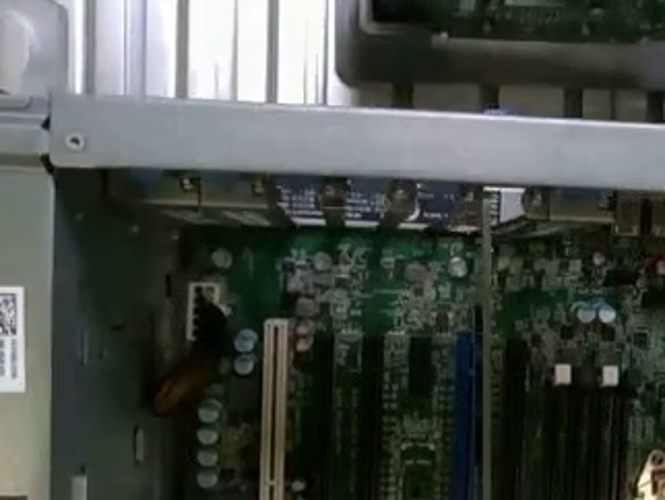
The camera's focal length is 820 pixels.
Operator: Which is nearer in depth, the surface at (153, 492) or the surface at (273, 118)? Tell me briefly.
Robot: The surface at (273, 118).
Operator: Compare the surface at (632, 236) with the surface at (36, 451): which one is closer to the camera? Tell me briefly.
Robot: The surface at (36, 451), by the look of it.
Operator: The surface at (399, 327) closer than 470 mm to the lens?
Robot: yep
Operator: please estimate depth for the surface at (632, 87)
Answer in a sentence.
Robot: I'd estimate 372 mm.
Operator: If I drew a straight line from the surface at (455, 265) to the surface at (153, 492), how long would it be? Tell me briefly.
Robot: Looks like 155 mm.
